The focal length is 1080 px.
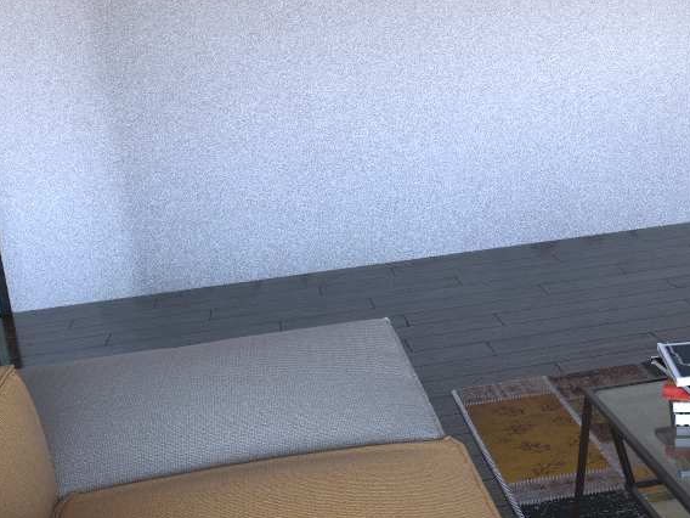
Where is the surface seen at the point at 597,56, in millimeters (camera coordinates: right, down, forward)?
(1153, -925, 4870)

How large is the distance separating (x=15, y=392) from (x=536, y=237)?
11.3 ft

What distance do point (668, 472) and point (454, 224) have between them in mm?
3288

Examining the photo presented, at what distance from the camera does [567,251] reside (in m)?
4.82

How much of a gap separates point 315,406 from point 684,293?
219 centimetres

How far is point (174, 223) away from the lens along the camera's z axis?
4.86m

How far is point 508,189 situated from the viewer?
4.97m

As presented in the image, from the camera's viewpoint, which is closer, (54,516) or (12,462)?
(12,462)

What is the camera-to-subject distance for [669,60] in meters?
4.91

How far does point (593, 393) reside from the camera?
210cm

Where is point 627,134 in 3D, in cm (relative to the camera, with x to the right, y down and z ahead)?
(132, -58, 497)

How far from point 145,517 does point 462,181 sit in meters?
3.32

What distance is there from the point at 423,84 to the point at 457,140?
299mm

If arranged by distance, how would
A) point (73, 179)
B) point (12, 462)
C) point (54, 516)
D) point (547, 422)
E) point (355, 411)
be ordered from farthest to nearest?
point (73, 179) > point (547, 422) > point (355, 411) > point (54, 516) > point (12, 462)

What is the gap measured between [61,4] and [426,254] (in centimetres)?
194

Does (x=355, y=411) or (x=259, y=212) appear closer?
(x=355, y=411)

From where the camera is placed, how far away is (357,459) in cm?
198

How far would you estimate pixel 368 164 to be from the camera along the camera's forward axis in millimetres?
4886

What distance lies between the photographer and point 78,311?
15.6 feet

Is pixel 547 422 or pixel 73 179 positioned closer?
pixel 547 422

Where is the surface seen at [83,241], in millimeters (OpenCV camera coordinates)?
(-1156, -78, 4843)

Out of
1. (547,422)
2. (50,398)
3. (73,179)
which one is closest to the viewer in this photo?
(50,398)

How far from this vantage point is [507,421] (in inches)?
119
